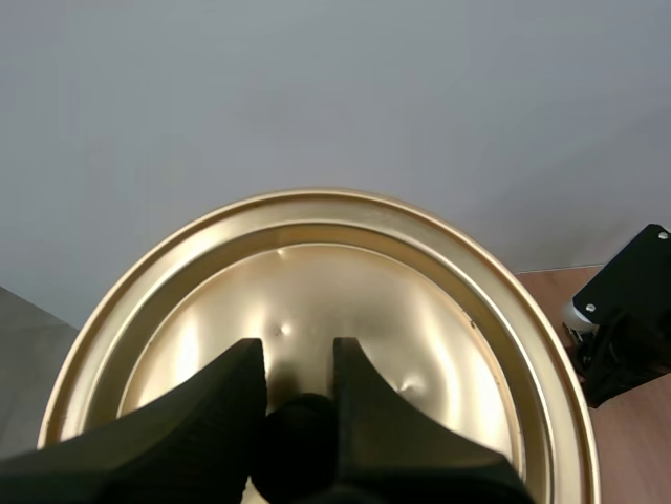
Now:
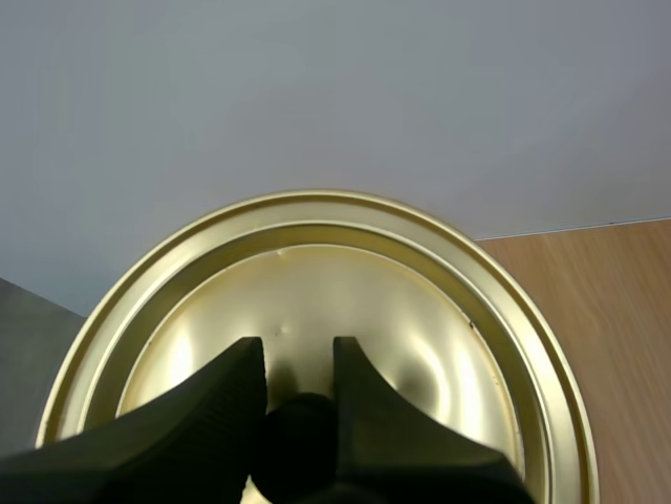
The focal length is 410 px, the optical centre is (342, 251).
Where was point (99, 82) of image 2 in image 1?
[159, 193]
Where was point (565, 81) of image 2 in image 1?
[438, 200]
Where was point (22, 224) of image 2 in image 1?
[74, 270]
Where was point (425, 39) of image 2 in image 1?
[355, 180]
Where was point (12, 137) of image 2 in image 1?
[92, 219]
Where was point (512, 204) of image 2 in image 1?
hidden
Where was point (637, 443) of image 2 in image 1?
hidden
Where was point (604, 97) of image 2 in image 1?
[463, 208]
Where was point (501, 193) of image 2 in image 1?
hidden
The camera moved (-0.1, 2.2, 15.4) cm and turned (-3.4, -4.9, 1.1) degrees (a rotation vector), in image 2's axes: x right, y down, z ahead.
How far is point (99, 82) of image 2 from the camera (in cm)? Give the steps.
Same point in image 1: (159, 193)
Lens distortion: small
Corrected for the turn = (159, 193) rotated by (3.4, 4.9, -1.1) degrees = (197, 173)
Disparity in x = 197 - 99 = 98 px
Pixels from centre = 197 - 342 = -145 px
Depth = (focal length * move right - pixels from centre * move ahead) / disparity = (410 * (-0.1) - (-145) * 15.4) / 98 = (-41 - (-2233)) / 98 = 2192 / 98 = 22.4 cm
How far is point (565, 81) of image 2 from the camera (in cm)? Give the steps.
Same point in image 1: (438, 200)
Lens distortion: small
Corrected for the turn = (438, 200) rotated by (3.4, 4.9, -1.1) degrees = (476, 171)
Disparity in y = 171 - 81 = 90 px
Pixels from centre = 171 - 251 = -80 px
Depth = (focal length * move down - pixels from centre * move ahead) / disparity = (410 * 2.2 - (-80) * 15.4) / 90 = (902 - (-1232)) / 90 = 2134 / 90 = 23.7 cm
